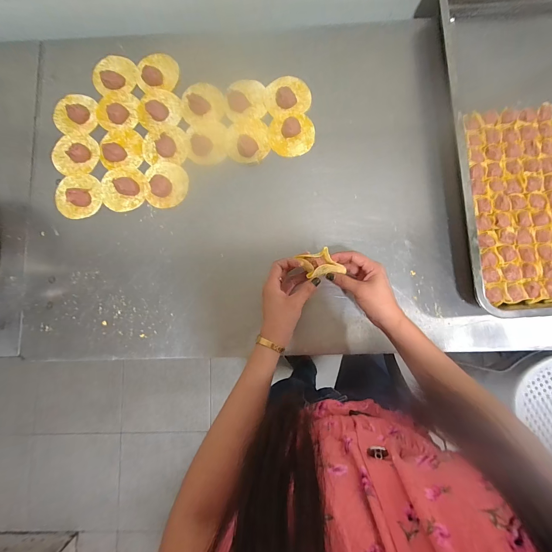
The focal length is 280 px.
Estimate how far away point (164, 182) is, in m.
0.481
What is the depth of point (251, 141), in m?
0.485
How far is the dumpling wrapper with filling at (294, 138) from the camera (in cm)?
48.7
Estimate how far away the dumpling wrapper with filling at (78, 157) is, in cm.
50.4
